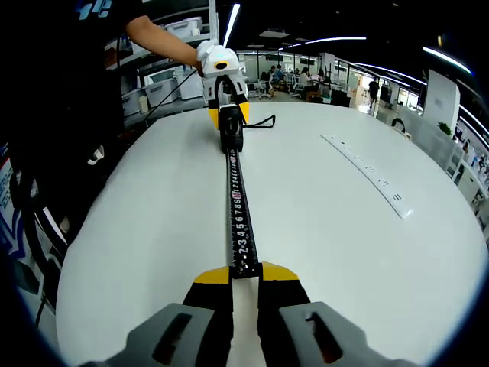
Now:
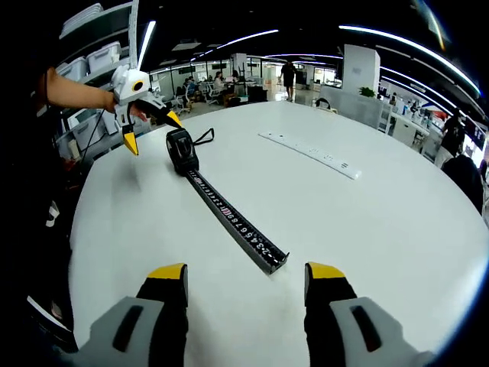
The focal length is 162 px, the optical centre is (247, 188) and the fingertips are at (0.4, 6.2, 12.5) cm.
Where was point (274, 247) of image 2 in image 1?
[254, 250]
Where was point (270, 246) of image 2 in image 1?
[251, 248]
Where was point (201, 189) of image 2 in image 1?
[229, 169]
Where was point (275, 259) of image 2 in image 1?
[246, 264]
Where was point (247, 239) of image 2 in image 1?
[235, 230]
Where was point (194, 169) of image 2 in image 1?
[236, 149]
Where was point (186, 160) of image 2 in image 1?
[230, 137]
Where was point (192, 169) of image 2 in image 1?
[235, 148]
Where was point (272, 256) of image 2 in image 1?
[245, 259]
